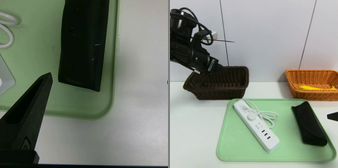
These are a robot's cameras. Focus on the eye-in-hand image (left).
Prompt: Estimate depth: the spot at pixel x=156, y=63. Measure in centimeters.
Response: The depth is 22.9 centimeters.

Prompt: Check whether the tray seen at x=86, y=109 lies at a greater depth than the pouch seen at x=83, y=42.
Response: yes

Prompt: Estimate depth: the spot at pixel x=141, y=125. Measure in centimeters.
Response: I'd say 23.7 centimeters.

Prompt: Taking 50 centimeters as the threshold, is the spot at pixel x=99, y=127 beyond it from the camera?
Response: no

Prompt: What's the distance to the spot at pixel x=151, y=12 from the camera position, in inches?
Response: 9.0 inches.

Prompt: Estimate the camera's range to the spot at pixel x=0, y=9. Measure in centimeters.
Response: Depth: 28.4 centimeters.

